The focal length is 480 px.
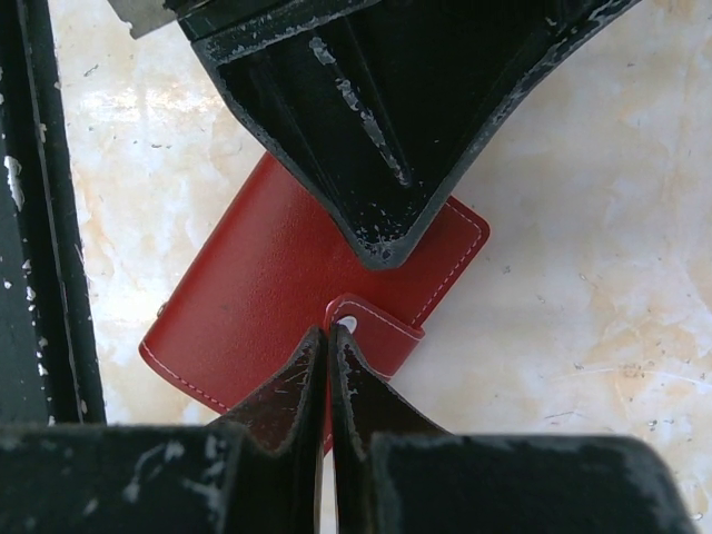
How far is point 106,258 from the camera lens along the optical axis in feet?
0.563

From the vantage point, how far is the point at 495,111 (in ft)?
0.306

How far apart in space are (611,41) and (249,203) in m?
0.134

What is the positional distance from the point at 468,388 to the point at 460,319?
0.029 meters

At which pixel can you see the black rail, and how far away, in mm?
(37,223), 168 mm

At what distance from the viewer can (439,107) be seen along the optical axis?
10.2cm

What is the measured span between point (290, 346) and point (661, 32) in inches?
6.47

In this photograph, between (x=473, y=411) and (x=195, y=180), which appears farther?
(x=473, y=411)

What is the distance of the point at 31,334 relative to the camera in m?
0.174

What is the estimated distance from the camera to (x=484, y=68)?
0.309 feet

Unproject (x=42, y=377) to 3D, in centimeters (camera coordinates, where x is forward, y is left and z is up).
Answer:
(17.8, 12.0, -4.2)

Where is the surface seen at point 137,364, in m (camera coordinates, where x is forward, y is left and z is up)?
(0.181, 0.084, -0.037)

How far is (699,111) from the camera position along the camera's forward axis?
172 mm

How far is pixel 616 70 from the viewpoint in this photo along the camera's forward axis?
16.7 centimetres

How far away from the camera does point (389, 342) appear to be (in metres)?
0.158

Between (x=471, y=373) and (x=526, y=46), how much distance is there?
0.131m

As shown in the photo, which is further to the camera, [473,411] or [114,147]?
[473,411]
